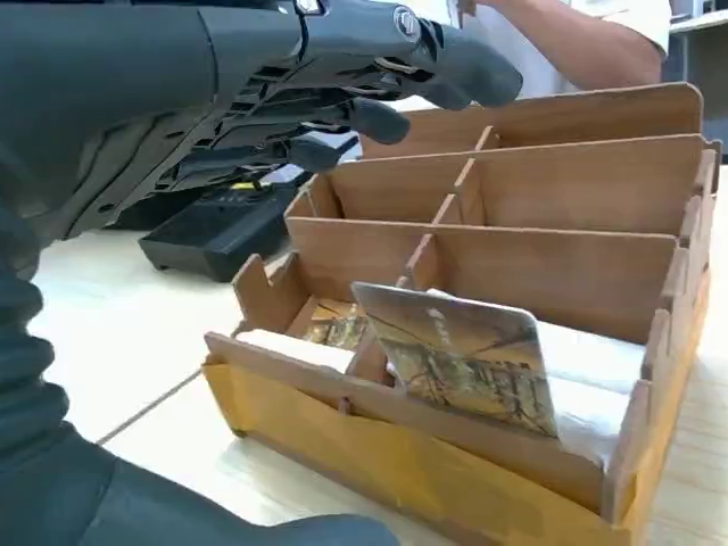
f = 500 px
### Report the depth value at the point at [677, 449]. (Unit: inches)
Looks like 8.5 inches.

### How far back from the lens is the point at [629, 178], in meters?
It's about 0.225 meters away.

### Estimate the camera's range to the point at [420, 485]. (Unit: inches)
Approximately 7.9 inches.

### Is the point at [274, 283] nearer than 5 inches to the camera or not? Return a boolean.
False

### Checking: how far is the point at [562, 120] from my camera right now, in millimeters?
260 millimeters or so.

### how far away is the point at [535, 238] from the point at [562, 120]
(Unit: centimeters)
roughly 8.8 centimeters

